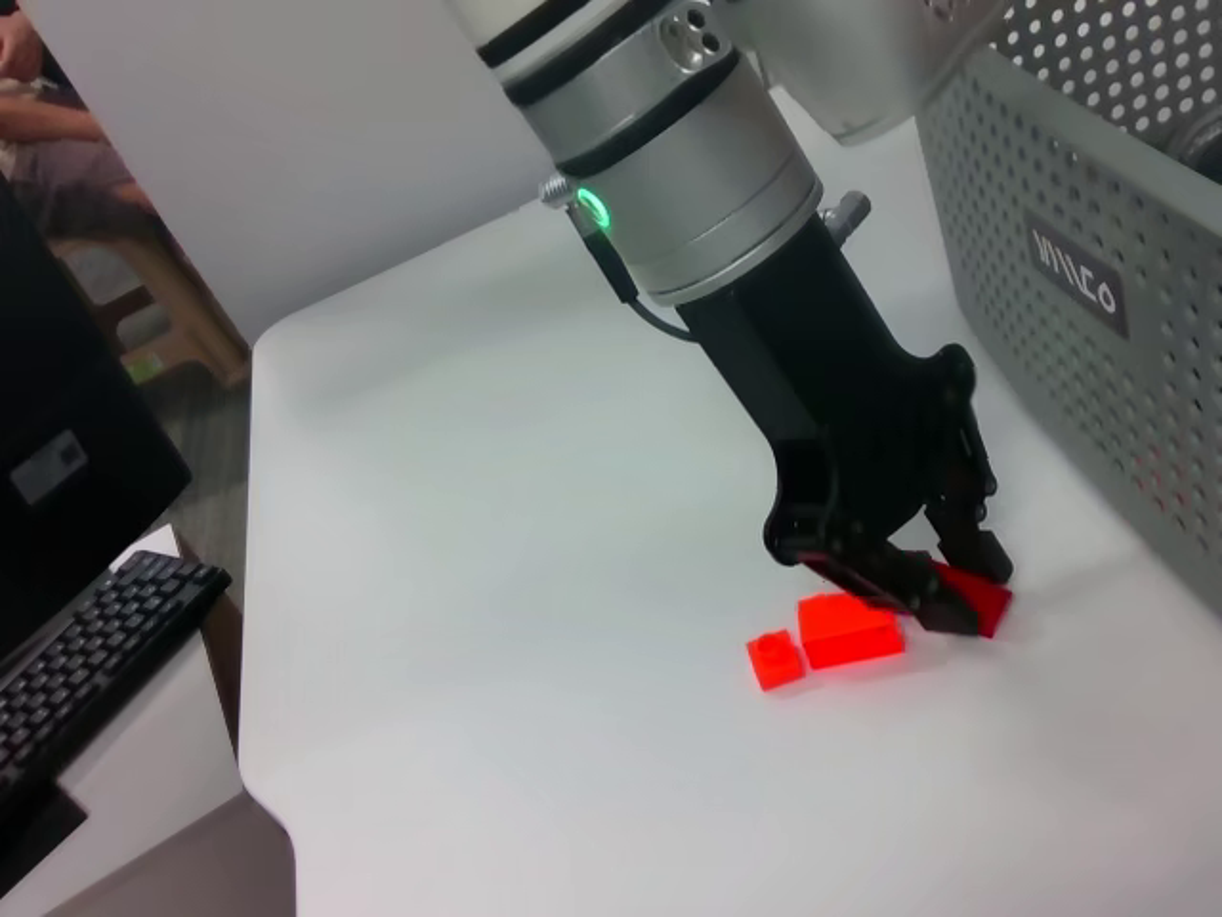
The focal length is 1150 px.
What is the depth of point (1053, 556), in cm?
39.7
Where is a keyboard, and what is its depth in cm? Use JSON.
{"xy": [155, 600], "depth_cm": 92.1}
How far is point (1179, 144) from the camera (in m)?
0.39
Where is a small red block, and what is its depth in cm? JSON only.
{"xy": [774, 654], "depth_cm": 39.6}
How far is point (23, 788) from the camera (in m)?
0.82
